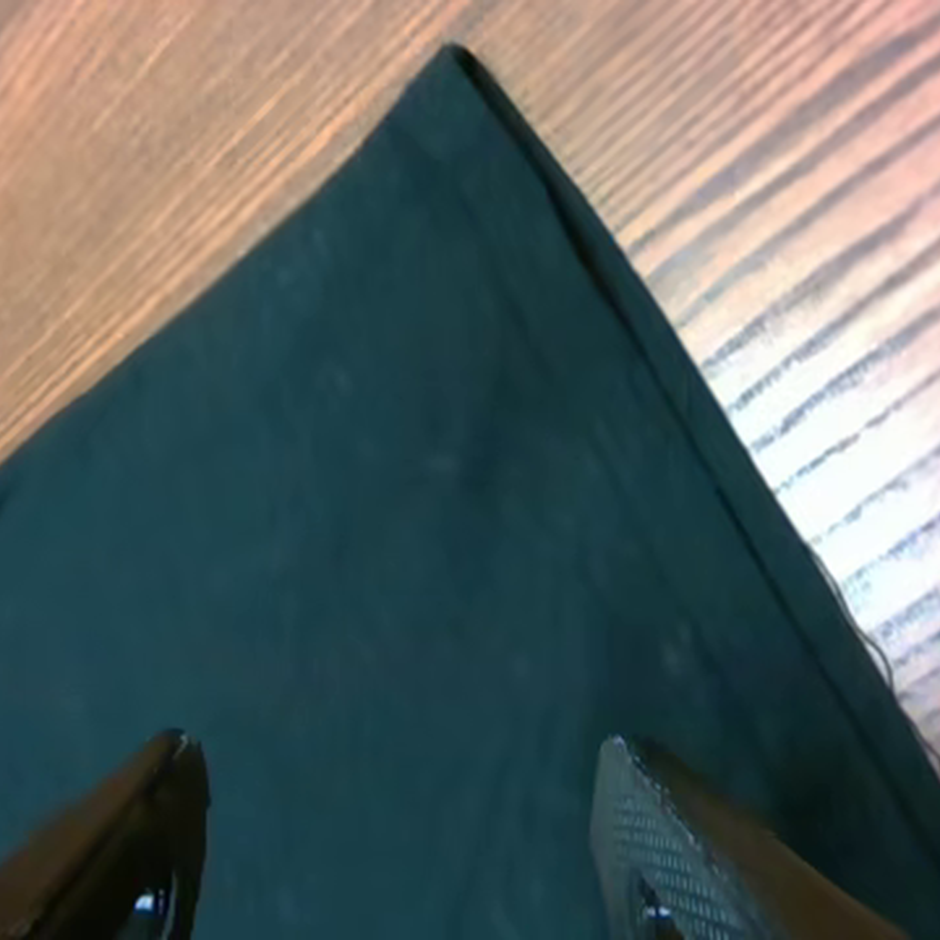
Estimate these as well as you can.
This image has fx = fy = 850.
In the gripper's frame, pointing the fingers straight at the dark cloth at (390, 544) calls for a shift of 0.2cm to the left and 3.4cm down.
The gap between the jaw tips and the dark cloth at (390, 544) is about 11.7cm.
